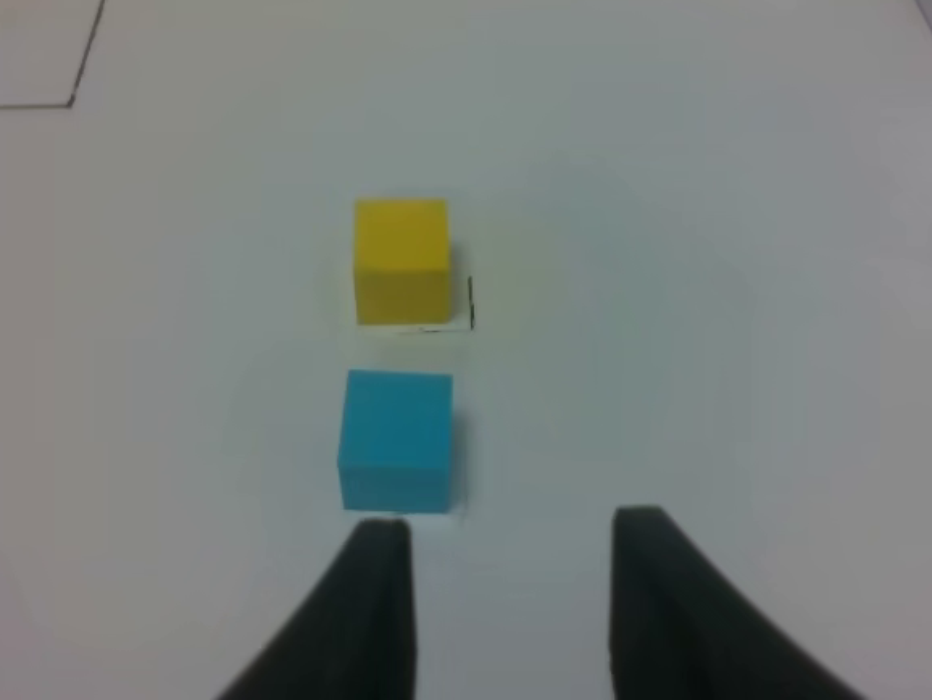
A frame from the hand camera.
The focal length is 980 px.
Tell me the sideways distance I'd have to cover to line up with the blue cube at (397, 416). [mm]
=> 23 millimetres left.
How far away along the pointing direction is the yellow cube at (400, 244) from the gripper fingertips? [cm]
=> Approximately 30.0 centimetres.
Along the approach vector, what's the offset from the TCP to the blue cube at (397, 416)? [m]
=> Approximately 0.228 metres.
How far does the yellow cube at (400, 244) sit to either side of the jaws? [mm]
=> 24 millimetres left.
